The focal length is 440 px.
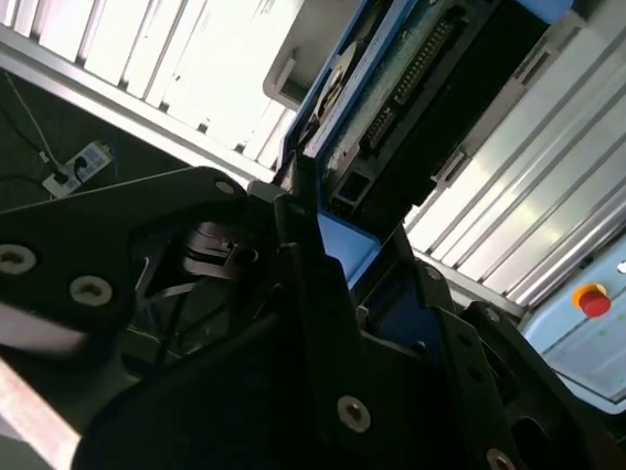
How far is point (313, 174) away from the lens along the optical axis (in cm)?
13.5

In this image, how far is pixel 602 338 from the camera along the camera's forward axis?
0.524 meters

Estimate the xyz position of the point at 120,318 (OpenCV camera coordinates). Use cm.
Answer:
(-2.8, 1.2, 6.4)

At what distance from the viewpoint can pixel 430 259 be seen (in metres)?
0.500

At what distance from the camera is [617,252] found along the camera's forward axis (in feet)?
1.518

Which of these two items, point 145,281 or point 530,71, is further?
point 530,71

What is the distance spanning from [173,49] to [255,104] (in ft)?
0.277

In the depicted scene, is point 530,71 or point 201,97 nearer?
point 530,71

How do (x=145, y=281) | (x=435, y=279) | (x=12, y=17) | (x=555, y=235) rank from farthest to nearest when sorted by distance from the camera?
(x=555, y=235), (x=12, y=17), (x=435, y=279), (x=145, y=281)

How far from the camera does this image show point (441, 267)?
1.658 ft

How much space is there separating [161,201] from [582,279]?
510 mm

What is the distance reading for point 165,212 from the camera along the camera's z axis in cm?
8.9

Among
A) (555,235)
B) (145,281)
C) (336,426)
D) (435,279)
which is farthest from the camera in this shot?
(555,235)

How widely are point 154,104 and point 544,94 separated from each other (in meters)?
0.363

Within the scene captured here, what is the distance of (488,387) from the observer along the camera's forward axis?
83 mm

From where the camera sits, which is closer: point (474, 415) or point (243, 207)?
point (474, 415)

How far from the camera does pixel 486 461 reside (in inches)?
2.64

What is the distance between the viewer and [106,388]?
0.064 meters

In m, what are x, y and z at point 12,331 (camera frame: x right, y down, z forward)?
(-0.042, 0.013, 0.060)

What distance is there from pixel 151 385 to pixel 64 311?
0.053 ft

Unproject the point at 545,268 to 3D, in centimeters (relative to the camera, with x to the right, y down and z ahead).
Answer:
(27.1, 3.9, 50.7)

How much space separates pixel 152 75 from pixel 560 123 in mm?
385

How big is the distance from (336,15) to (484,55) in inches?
11.76
